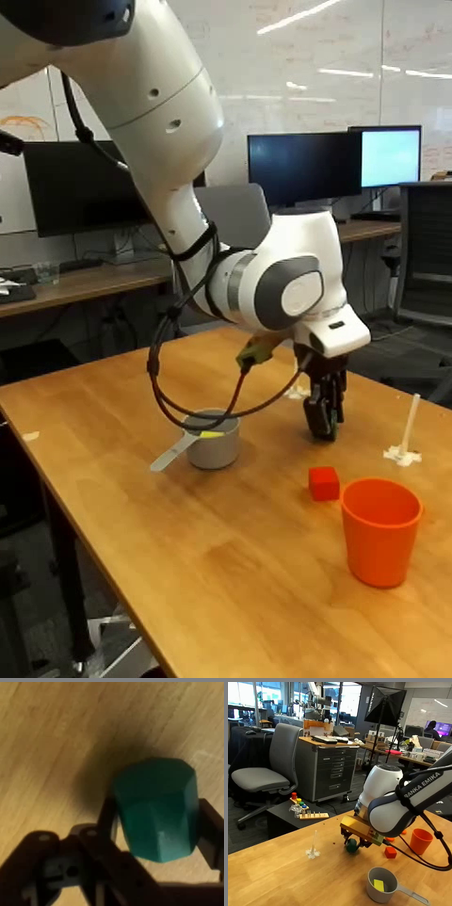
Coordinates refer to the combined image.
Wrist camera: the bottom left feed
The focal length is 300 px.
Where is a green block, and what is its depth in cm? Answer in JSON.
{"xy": [159, 809], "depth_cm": 13.3}
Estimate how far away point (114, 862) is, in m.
0.098
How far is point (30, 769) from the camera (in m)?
0.148
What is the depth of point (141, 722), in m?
0.149
